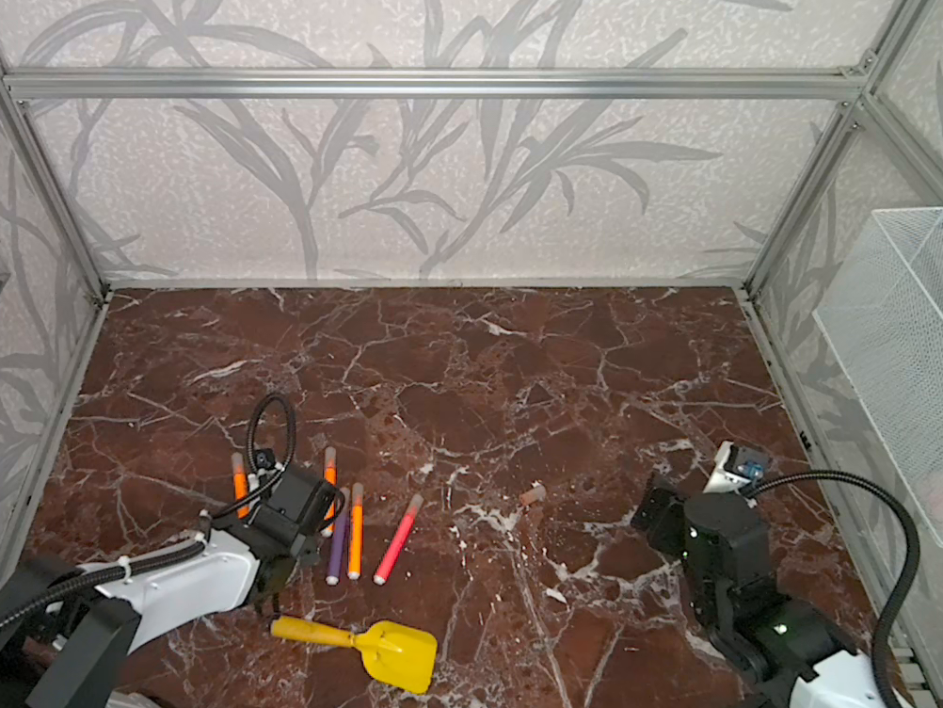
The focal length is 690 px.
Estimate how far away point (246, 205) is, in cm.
115.6
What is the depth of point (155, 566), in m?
0.546
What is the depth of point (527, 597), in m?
0.887
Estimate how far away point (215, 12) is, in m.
0.912
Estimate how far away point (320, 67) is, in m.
0.968
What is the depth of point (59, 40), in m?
0.939
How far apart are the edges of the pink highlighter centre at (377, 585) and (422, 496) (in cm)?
13.4
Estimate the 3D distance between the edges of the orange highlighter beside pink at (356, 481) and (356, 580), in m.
0.135
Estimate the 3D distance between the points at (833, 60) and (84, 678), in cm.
113.9
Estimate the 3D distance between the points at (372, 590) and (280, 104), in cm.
69.3
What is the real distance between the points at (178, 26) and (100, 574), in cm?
73.0
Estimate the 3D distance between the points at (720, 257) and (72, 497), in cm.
113.7
